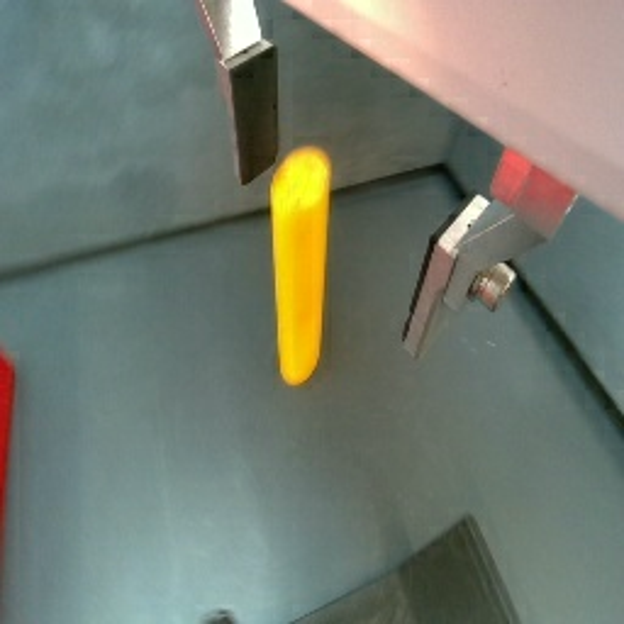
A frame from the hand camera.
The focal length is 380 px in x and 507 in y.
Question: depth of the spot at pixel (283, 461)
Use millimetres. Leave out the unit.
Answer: 207

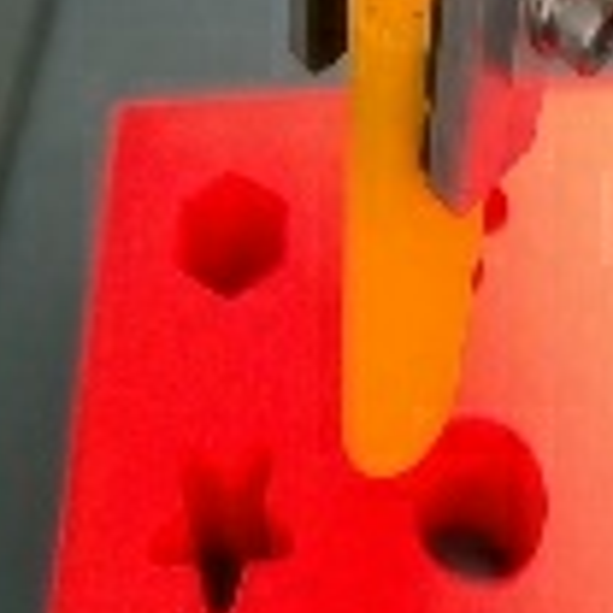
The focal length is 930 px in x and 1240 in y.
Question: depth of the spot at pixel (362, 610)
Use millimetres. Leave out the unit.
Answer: 228

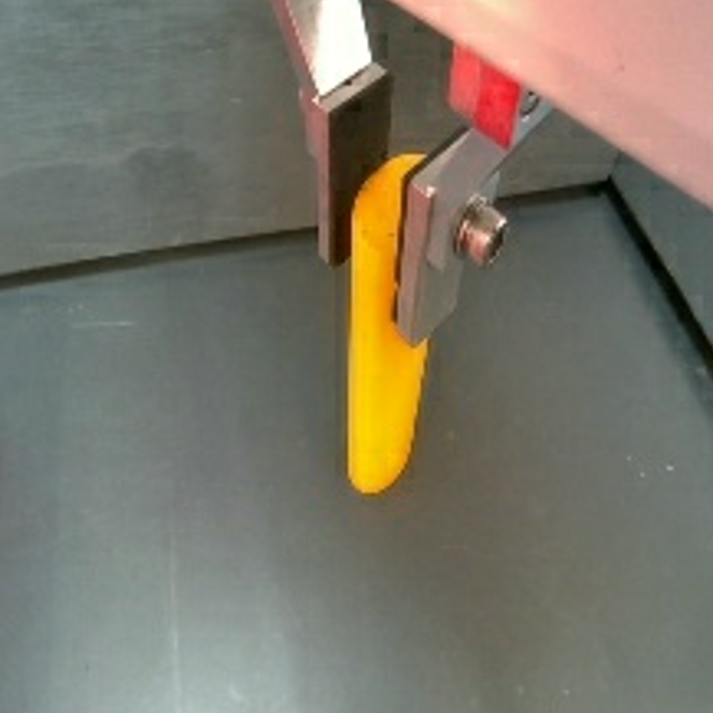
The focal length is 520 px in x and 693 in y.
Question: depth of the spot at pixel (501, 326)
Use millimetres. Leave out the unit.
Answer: 253

